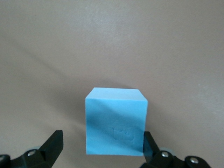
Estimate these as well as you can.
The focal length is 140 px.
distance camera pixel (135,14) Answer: 17.9 centimeters.
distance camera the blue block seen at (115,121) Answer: 13.2 centimeters.
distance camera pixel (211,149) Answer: 20.5 centimeters.
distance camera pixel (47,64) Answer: 18.9 centimeters.
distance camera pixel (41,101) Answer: 19.6 centimeters.
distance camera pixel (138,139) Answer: 13.5 centimeters.
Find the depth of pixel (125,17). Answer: 18.0 centimeters.
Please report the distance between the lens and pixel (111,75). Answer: 19.0 centimeters.
